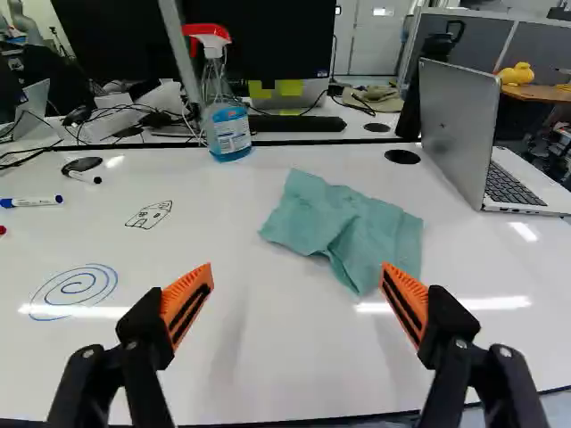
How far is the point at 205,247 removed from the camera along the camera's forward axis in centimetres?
32.3

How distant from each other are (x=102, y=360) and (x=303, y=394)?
0.524 feet

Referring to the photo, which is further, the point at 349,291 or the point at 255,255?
the point at 255,255

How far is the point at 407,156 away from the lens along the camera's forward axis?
0.56 meters

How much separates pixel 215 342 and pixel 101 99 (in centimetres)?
90.5

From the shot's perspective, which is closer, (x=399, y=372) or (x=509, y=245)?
(x=399, y=372)

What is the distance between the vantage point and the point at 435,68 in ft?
1.34

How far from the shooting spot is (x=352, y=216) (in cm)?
29.2

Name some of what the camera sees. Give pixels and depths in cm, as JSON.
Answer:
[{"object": "spray bottle", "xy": [228, 133], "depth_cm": 50.6}, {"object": "small house sketch", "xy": [150, 214], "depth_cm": 38.2}, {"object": "open laptop", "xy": [458, 129], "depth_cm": 38.5}, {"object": "blue spiral", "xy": [73, 291], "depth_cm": 26.5}]

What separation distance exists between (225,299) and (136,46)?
736mm

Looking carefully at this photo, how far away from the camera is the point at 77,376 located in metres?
0.09

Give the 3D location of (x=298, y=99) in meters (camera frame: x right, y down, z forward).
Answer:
(0.021, -0.506, 0.876)

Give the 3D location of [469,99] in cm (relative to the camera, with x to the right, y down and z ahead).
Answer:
(27.4, -19.1, 32.5)

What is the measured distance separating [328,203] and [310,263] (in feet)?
0.33

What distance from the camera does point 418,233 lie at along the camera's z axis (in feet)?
1.11

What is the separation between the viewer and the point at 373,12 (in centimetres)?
445.7

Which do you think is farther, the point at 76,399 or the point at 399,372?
the point at 399,372

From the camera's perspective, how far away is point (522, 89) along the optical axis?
5.890 ft
